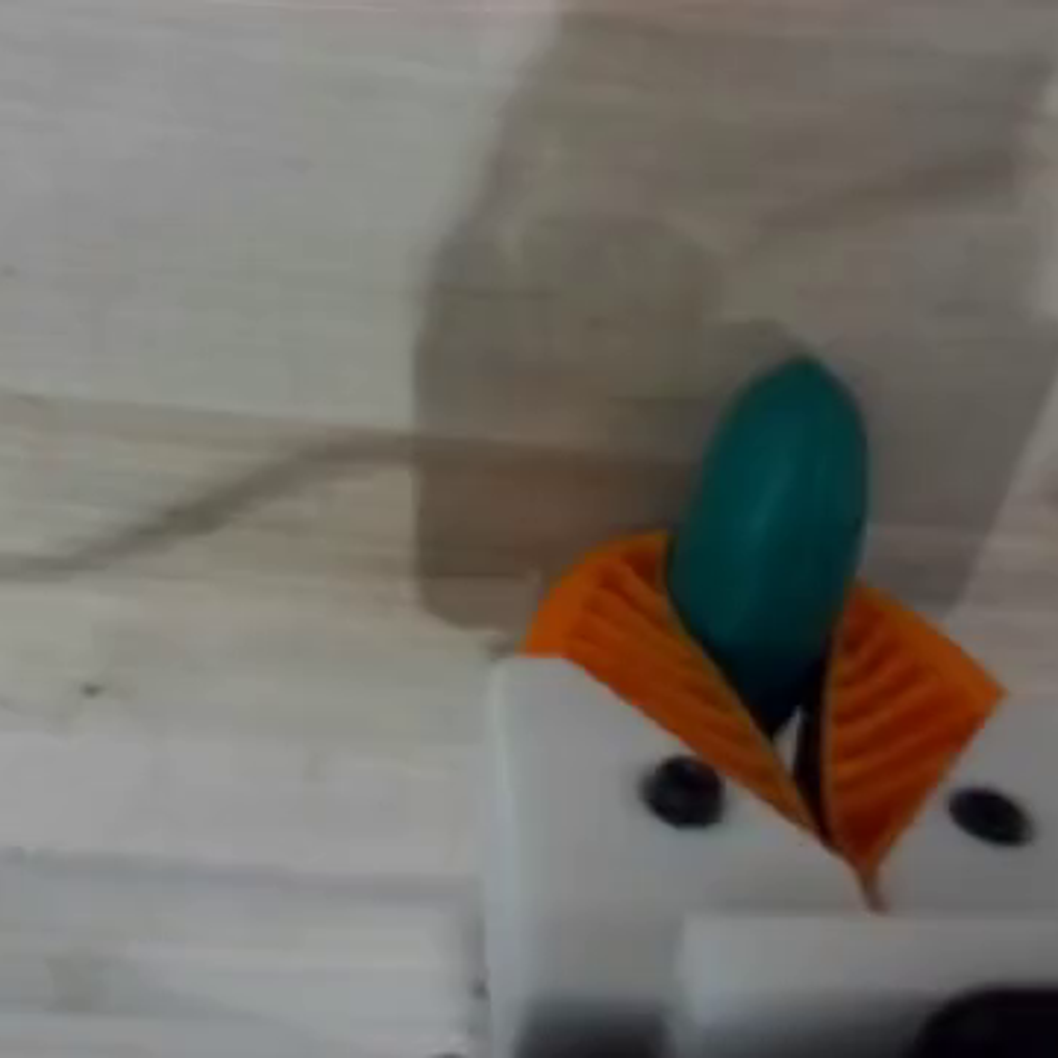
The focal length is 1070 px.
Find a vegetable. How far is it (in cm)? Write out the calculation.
Location: (777, 512)
Edges: (684, 510), (857, 567)
Size in pixels = sqrt((857 - 684)^2 + (567 - 510)^2) = 182 px
Actual size ≈ 3.0 cm
Depth = focal length * actual size / size in pixels = 1070 * 3.0 / 182 = 17.6 cm
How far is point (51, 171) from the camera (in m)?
0.153
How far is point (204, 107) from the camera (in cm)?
14.8
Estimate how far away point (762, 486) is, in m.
0.174
